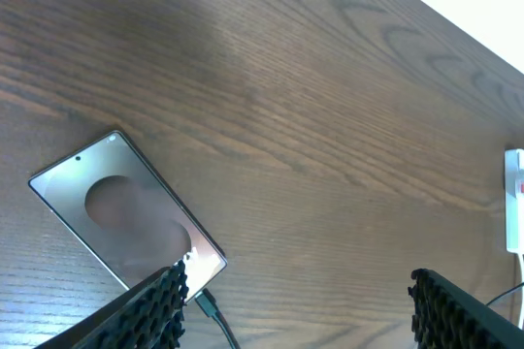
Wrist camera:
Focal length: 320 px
Input: How far does the hand have to reach forward to get level with the phone located at x=103, y=189?
Output: 16.4 cm
Input: Does the phone located at x=103, y=189 lie left or right of the jaws?
Output: Left
